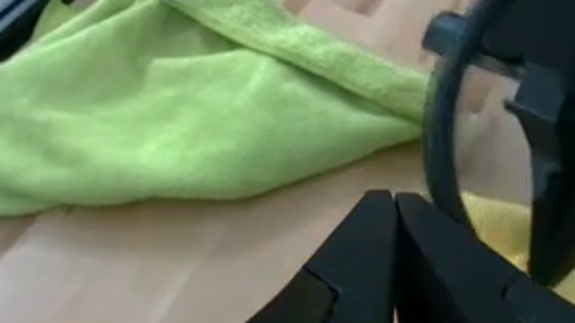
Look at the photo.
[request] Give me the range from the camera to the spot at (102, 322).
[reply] 30.3 cm
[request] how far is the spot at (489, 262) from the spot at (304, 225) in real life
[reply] 24.7 cm
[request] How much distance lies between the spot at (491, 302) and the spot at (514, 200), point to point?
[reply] 26.9 cm
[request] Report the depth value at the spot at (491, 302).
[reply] 6.6 cm
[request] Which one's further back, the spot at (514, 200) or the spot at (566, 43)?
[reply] The spot at (514, 200)
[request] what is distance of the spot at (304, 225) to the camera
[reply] 32.1 cm
